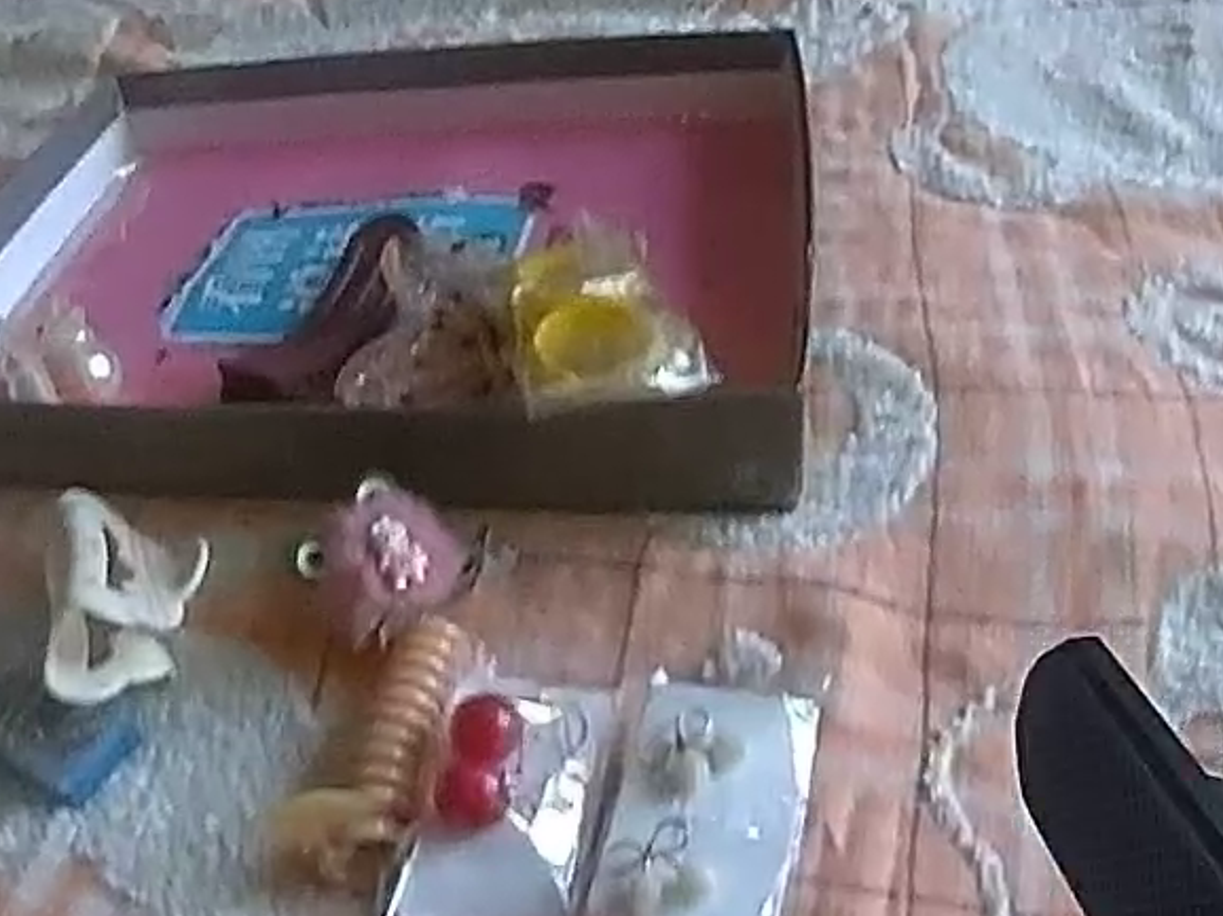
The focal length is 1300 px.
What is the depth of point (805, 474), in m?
0.351
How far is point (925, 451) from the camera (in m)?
0.347
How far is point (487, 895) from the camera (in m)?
0.259
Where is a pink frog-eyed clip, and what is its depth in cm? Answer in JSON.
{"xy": [379, 559], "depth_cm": 31.5}
